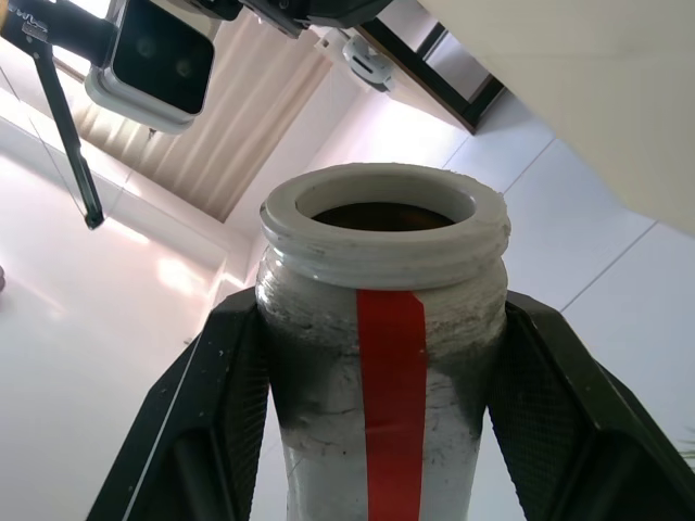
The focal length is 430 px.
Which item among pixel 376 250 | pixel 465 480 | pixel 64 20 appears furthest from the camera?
pixel 64 20

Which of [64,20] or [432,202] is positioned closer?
[432,202]

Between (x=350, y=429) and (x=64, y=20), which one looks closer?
(x=350, y=429)

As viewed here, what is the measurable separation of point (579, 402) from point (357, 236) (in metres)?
0.040

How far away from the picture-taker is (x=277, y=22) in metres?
0.186

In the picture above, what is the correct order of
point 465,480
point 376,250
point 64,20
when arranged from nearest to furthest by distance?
point 376,250 < point 465,480 < point 64,20

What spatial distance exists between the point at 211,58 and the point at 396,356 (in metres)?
0.179

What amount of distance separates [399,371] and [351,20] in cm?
15.8

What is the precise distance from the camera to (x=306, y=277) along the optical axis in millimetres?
69

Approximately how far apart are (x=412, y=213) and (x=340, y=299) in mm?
27

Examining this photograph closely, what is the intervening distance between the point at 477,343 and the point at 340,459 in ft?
0.112

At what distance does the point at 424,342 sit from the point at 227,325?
0.111 ft

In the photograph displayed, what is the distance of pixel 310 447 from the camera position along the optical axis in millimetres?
82

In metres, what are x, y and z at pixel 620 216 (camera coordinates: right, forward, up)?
(0.549, 0.847, 0.093)

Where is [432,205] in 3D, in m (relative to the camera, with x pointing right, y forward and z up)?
(0.017, 0.083, 0.011)

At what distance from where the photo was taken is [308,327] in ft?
0.229

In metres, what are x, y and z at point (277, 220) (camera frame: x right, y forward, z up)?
(-0.011, 0.071, 0.007)

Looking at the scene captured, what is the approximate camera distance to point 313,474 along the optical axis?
0.086 meters

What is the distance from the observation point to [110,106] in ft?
0.564

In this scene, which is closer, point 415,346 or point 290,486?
point 415,346

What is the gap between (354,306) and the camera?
2.59 inches

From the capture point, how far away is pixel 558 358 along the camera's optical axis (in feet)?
0.218

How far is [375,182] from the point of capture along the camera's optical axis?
8.4cm
